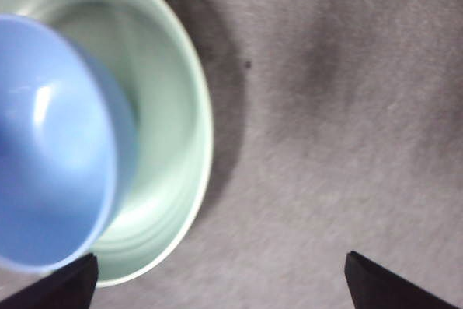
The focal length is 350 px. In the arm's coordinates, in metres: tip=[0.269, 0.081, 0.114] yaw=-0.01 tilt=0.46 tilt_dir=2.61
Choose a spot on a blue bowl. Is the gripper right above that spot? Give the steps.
Blue bowl: pixel (33, 142)
Where the gripper would land: (282, 209)
Offset right in the image ≈ -0.168 m
Offset up in the image ≈ 0.034 m
Image right, in the arm's axes = (cos(yaw), sin(yaw)) = (cos(-0.01), sin(-0.01)) = (1.000, -0.010)
Image up, in the arm's axes = (-sin(yaw), cos(yaw)) = (0.010, 1.000)
Move = offset right * image right + offset up * image up = -0.168 * (1.000, -0.010) + 0.034 * (0.010, 1.000) = (-0.168, 0.036) m
Target = tip + move = (0.269, 0.081) + (-0.168, 0.036) = (0.101, 0.117) m
Distance to move = sqrt((-0.168)^2 + 0.036^2) = 0.172 m
Lined up (within 0.02 m)? 0.172 >= 0.02, so no
